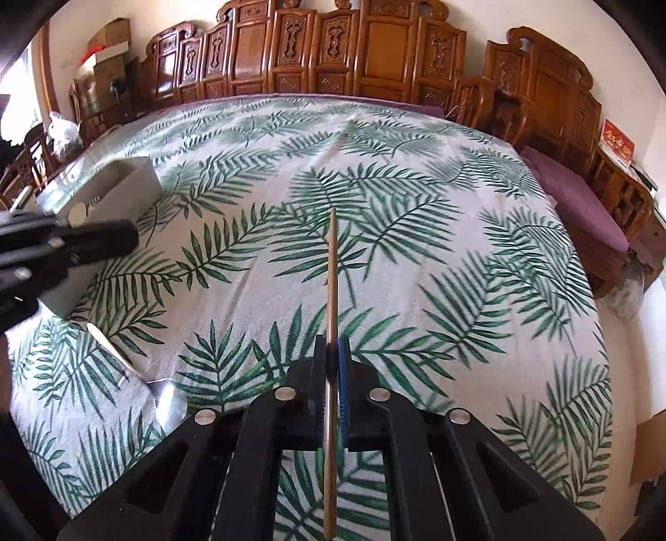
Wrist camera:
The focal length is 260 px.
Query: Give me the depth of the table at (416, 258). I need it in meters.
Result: The depth is 0.20 meters.
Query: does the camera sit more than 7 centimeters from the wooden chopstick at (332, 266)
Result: yes
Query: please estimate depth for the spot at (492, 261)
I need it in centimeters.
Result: It's 20 centimeters away.
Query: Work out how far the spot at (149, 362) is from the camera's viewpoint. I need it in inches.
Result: Approximately 5 inches.
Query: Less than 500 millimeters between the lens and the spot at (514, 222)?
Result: yes
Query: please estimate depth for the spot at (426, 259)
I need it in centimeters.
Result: 20 centimeters, roughly.
